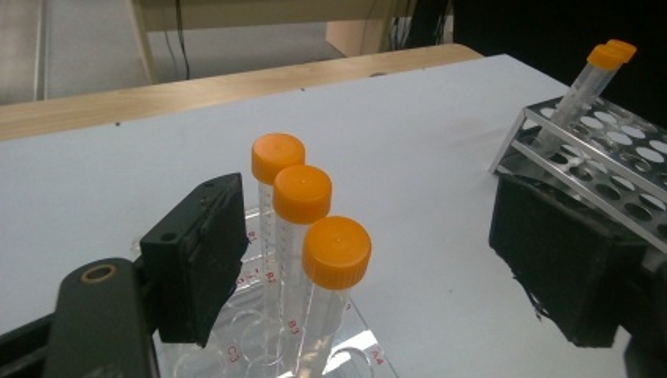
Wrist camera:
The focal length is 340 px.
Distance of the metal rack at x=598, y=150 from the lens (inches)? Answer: 9.9 inches
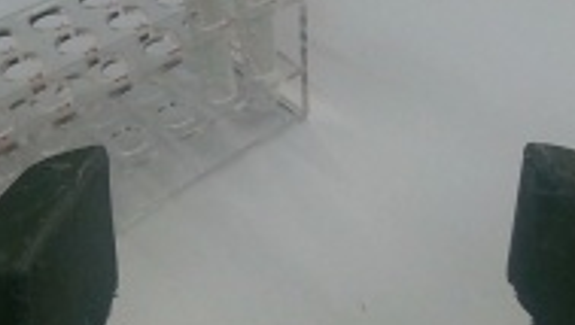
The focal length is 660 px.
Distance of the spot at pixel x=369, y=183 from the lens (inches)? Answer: 11.7 inches
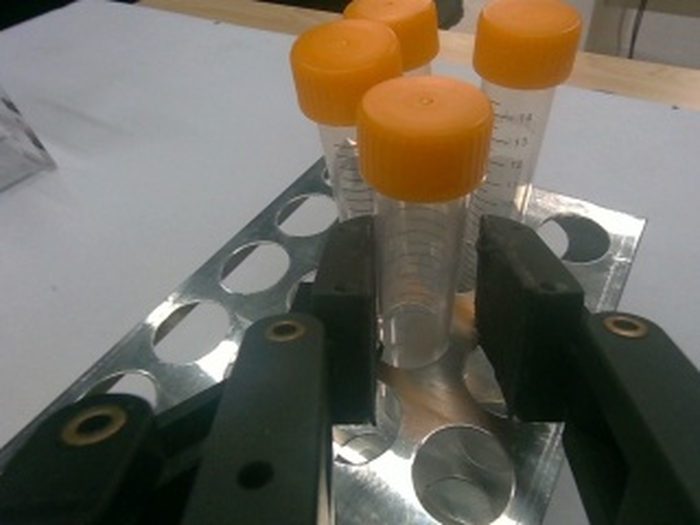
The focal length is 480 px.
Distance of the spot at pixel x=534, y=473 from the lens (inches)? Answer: 3.3 inches
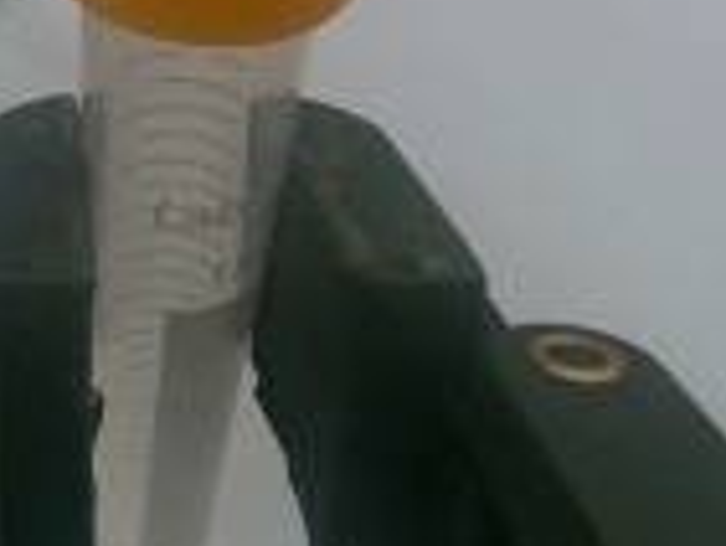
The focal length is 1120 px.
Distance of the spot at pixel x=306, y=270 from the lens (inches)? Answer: 3.4 inches
